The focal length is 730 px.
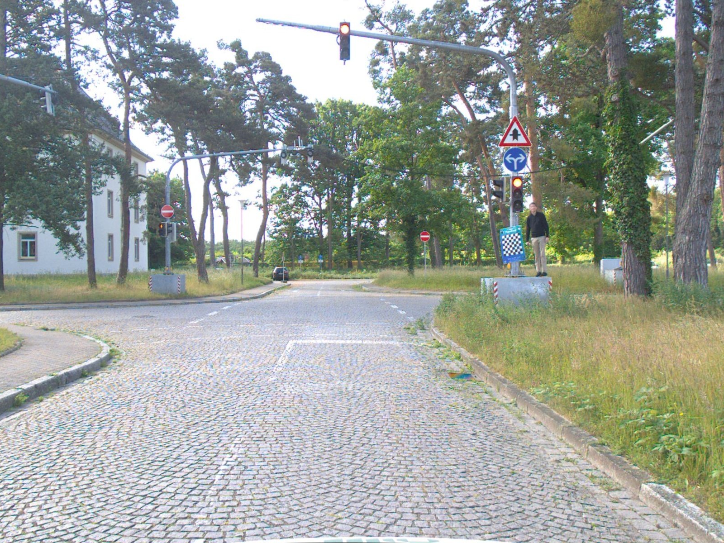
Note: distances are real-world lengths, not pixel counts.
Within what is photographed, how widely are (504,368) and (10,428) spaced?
6.36 meters

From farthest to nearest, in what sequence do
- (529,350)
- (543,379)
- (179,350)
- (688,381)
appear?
1. (179,350)
2. (529,350)
3. (543,379)
4. (688,381)

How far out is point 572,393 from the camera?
786 cm

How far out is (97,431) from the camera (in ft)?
22.7

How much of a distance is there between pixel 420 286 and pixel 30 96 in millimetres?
23474

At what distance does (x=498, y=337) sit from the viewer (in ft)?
41.8

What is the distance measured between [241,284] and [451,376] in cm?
3725

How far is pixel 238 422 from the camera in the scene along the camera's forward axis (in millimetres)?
7115

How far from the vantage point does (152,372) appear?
11076 millimetres

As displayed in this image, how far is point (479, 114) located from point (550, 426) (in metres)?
43.7

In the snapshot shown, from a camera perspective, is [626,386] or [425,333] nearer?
[626,386]

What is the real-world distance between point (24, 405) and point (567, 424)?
6227 millimetres

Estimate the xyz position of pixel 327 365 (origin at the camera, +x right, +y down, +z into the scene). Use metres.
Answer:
(-0.52, 1.37, 11.10)

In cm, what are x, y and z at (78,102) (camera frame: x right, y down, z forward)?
(-1304, -739, 3327)

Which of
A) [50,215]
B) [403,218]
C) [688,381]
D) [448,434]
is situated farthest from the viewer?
[403,218]

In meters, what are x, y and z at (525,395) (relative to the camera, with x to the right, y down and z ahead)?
(1.93, 1.39, 8.71)

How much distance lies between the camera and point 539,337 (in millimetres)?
11638

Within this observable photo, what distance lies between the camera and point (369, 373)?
10.4 meters

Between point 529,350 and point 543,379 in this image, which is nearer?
point 543,379

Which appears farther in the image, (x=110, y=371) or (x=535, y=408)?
(x=110, y=371)

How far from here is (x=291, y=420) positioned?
722cm

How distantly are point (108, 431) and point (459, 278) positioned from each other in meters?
35.4

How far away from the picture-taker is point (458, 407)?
8.15 metres
